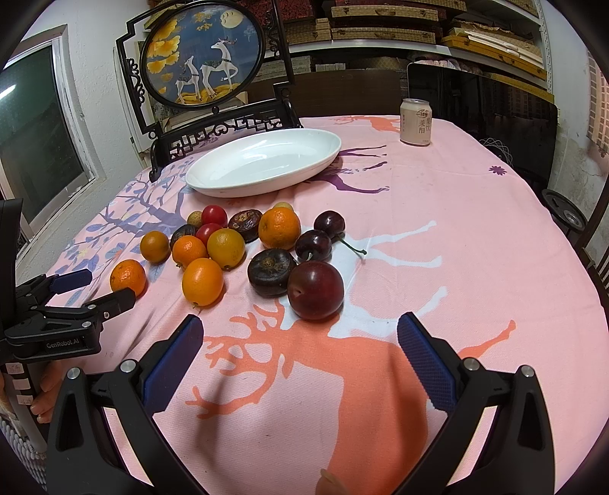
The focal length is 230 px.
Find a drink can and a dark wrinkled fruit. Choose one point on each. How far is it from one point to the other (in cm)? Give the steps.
Drink can: at (416, 122), depth ≈ 35.4 cm
Dark wrinkled fruit: at (271, 271), depth ≈ 17.9 cm
Offset across the image ≈ 34.8 cm
Depth offset = 35.4 - 17.9 = 17.5 cm
Straight-line distance = sqrt(offset across the image^2 + depth offset^2) = sqrt(34.8^2 + 17.5^2) = 39.0 cm
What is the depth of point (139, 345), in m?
0.16
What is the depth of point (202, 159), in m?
0.39
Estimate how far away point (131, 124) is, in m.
1.01
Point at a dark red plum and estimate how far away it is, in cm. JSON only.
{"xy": [316, 290], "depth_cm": 14.6}
